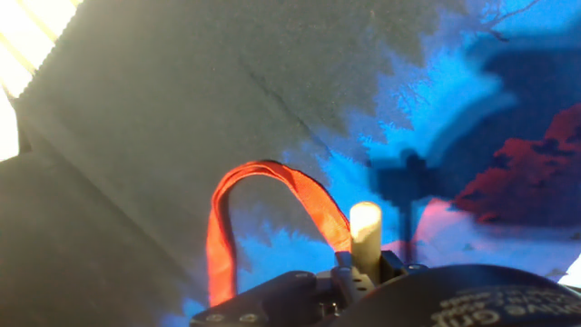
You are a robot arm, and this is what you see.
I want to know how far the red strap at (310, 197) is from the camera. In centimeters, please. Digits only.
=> 36.7
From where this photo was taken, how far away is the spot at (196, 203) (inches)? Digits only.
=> 16.1
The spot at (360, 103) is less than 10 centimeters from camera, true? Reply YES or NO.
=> NO
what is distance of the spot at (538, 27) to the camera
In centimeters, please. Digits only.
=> 29.6
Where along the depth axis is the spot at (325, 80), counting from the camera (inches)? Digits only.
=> 13.5
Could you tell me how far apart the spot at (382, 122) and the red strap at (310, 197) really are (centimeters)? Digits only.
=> 9.2
